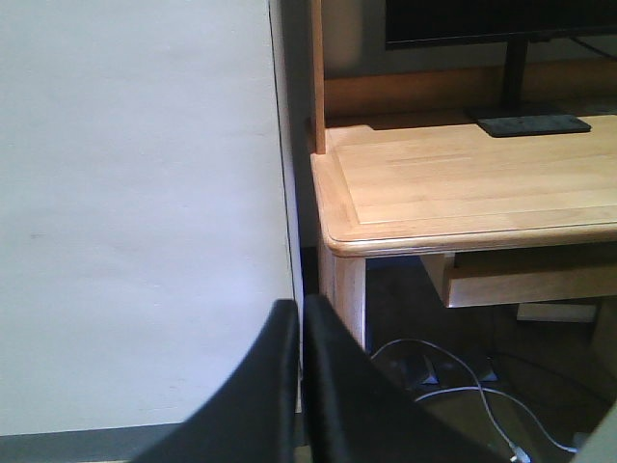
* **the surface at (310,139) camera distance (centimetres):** 83.8
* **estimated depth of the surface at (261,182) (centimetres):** 81.8
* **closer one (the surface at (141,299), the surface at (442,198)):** surface at (442,198)
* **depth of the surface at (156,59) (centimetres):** 72.1
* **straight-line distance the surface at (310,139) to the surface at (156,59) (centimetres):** 28.1
